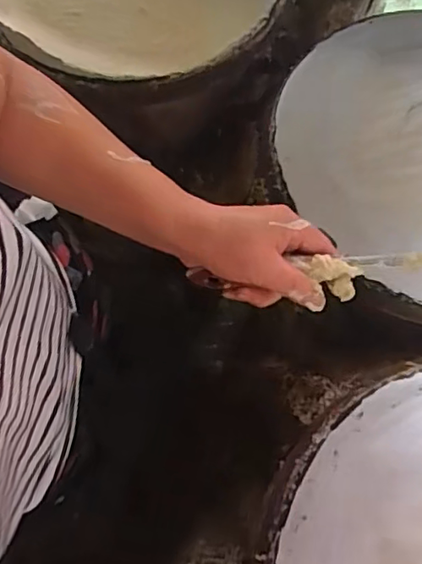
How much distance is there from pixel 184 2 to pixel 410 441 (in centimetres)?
54.3

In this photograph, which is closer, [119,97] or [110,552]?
[119,97]

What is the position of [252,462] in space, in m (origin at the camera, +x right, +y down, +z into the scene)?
(0.094, 0.399, 1.276)

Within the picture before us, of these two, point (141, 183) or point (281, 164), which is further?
point (281, 164)

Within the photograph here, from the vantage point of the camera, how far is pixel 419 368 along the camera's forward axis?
52.2 cm

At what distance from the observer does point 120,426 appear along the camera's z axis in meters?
1.249

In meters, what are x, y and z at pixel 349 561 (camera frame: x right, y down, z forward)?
(0.114, 0.226, 0.471)

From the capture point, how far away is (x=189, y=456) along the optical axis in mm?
1286

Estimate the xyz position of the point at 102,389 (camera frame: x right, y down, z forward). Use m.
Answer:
(-0.230, 0.226, 1.216)

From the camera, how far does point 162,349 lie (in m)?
1.212

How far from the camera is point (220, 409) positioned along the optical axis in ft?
4.078

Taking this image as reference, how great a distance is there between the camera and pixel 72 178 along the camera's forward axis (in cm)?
40.8

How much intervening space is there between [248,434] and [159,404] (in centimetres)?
20.8

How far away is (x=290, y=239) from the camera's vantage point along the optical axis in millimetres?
405

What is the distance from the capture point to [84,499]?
123.4 centimetres

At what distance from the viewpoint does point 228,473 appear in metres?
1.291

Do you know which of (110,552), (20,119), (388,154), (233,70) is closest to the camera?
(20,119)

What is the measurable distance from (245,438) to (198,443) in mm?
108

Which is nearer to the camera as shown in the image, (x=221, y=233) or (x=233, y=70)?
(x=221, y=233)

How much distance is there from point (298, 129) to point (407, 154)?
11.9 cm

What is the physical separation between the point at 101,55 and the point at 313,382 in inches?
25.63

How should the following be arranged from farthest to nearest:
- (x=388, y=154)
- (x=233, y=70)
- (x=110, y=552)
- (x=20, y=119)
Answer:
(x=110, y=552) > (x=233, y=70) > (x=388, y=154) > (x=20, y=119)

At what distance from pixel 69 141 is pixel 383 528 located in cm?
40.0
